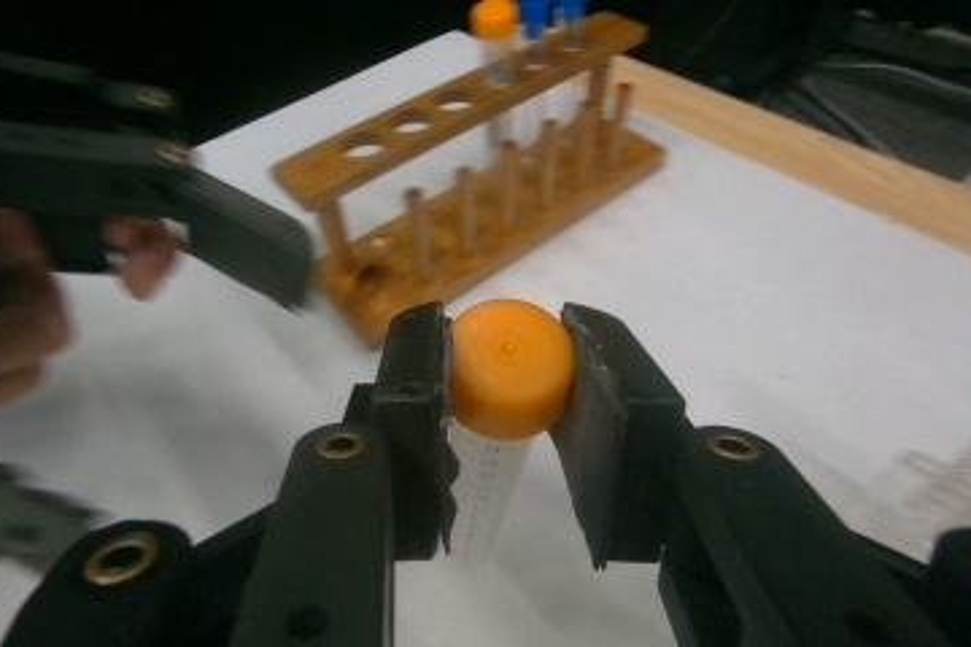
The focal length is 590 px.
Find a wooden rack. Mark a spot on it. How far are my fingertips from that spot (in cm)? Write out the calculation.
Where the fingertips would meet: pixel (490, 357), depth ≈ 11.2 cm
Wooden rack: pixel (470, 227), depth ≈ 31.4 cm
Forward = object depth − fingertip depth = 31.4 − 11.2 = 20.2 cm
Right of the fingertips ≈ 0.5 cm
Down from the fingertips ≈ -5.7 cm
Distance = √(forward² + right² + down²) = √(20.2² + 0.5² + (-5.7)²) = 21.0 cm
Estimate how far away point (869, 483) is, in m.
0.247
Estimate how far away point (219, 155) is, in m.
0.443
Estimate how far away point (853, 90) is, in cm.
155.1
